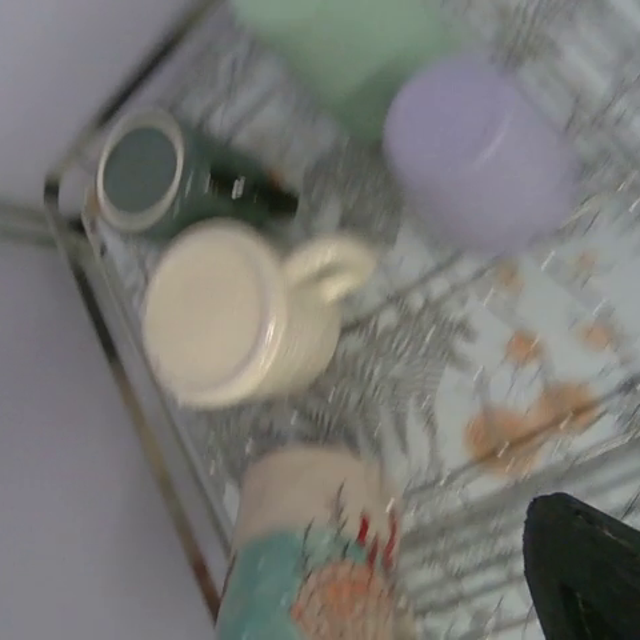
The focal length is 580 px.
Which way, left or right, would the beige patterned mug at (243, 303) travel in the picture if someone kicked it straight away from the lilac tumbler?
Left.
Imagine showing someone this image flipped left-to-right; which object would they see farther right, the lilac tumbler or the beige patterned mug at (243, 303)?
The beige patterned mug.
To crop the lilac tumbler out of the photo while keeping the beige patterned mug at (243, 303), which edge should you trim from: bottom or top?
Top.
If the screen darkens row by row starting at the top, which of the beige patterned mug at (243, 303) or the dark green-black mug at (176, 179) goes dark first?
The dark green-black mug.
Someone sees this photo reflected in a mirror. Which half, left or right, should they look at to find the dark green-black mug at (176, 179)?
Right.
